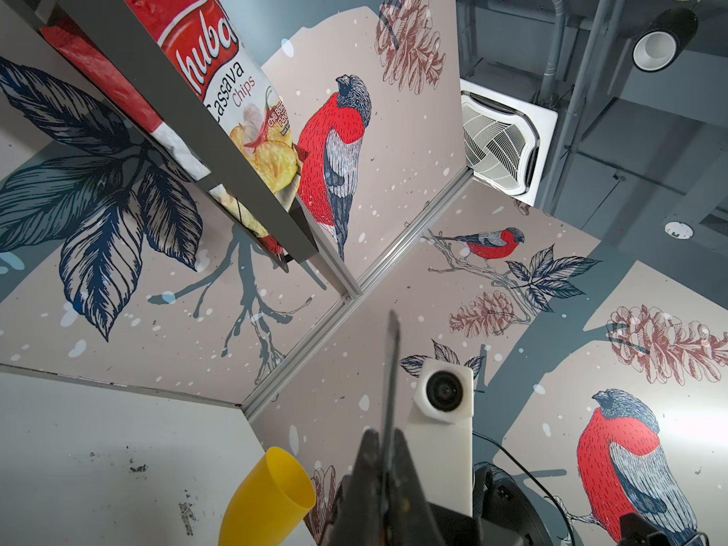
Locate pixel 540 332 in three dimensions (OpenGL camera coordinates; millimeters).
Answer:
(429, -133, -721)

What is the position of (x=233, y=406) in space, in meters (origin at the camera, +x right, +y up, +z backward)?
(-0.334, -0.322, -0.820)

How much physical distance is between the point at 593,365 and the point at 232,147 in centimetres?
79.7

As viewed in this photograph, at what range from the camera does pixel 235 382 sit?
2.626 ft

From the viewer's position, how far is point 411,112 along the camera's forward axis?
0.714 m

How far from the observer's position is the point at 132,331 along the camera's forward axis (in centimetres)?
54.8

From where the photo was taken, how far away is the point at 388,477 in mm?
76

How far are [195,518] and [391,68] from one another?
793 mm

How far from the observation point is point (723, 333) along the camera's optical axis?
612 mm

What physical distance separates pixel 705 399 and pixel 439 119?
0.813 meters

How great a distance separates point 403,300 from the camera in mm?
871

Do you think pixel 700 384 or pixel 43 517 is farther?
pixel 700 384

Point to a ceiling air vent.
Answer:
(499,137)

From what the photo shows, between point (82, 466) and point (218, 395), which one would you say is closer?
point (82, 466)

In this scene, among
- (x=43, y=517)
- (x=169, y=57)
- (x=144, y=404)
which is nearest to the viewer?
(x=169, y=57)

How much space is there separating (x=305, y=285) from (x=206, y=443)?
1.181 ft

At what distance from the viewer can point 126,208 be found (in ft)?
1.465

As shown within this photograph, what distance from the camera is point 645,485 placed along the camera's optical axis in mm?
566
